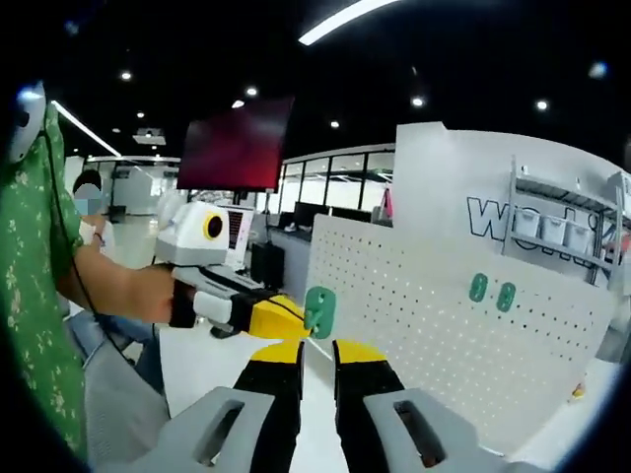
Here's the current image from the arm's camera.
Which of the point at (227, 315) or the point at (449, 270) is the shorter distance from the camera? Use a full sentence.
Of the point at (449, 270) and the point at (227, 315), the one nearer the lens is the point at (227, 315).

What's the depth of the point at (371, 191) in this frame? Use a full sentence.
The depth at the point at (371, 191) is 3.83 m.

How far off is the point at (392, 167) from whoever took this picture? Use a full sentence.
From the viewpoint of this photo, the point at (392, 167) is 3.46 m away.

How far is the point at (335, 160) from where the picture was taken? Use a full sentence.
The camera is separated from the point at (335, 160) by 4.56 m.

depth of the point at (292, 253)
Use a full sentence.
The distance from the camera to the point at (292, 253) comes out to 2.59 m.

So how far is the point at (335, 160) from the point at (371, 191)? Use a full sentence.
The point at (371, 191) lies at a distance from the point at (335, 160) of about 1.34 m.

